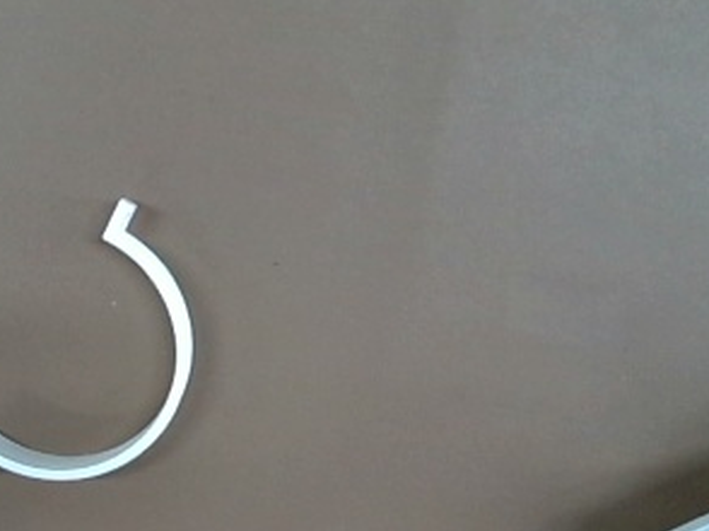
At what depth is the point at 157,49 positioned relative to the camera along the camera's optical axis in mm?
540

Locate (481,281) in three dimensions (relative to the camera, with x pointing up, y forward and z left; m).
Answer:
(-0.010, 0.569, -0.072)

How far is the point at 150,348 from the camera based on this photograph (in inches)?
21.87

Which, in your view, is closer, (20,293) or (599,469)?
(20,293)

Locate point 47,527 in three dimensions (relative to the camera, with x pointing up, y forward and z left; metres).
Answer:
(-0.166, 0.560, 0.194)

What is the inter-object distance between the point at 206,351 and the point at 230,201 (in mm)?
91

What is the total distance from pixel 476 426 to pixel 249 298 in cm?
15.7

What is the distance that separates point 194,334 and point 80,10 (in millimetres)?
199

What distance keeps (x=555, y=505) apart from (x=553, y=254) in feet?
0.503

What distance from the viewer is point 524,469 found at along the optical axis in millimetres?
582

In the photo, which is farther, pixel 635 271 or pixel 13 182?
pixel 635 271

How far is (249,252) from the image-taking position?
0.555 m

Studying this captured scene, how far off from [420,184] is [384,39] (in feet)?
0.276

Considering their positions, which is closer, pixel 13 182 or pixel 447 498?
pixel 13 182

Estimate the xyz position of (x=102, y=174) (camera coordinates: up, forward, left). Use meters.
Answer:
(0.054, 0.543, 0.149)

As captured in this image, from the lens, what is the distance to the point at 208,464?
1.854 feet

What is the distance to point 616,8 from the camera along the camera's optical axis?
1.838 ft

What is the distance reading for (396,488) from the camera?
0.577 metres

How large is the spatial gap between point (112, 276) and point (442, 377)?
207 millimetres

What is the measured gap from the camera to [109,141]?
542mm

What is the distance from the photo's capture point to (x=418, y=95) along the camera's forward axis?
0.555 meters
